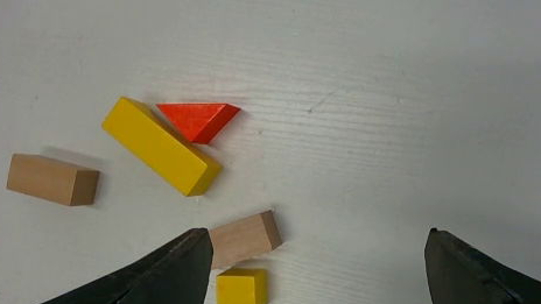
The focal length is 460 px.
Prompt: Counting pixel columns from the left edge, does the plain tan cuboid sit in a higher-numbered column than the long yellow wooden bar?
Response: no

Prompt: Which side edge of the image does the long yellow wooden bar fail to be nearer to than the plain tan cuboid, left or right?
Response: left

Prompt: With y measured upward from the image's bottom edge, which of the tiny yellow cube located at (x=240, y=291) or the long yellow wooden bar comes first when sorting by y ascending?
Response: the tiny yellow cube

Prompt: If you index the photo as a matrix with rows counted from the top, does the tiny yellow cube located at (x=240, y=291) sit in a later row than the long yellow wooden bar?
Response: yes

